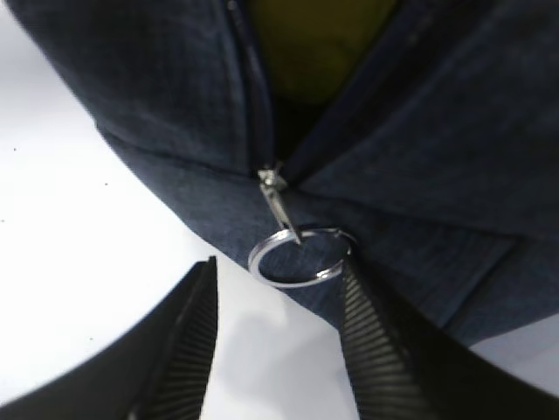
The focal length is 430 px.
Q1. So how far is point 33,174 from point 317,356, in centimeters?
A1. The actual distance between point 33,174 and point 317,356 is close to 16.6cm.

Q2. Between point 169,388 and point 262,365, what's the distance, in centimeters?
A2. A straight line from point 169,388 to point 262,365 would be 11.6cm long.

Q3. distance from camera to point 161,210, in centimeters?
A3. Measured from the camera, point 161,210 is 21.2cm away.

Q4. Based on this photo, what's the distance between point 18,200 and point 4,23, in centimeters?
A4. Between point 18,200 and point 4,23, the distance is 12.7cm.

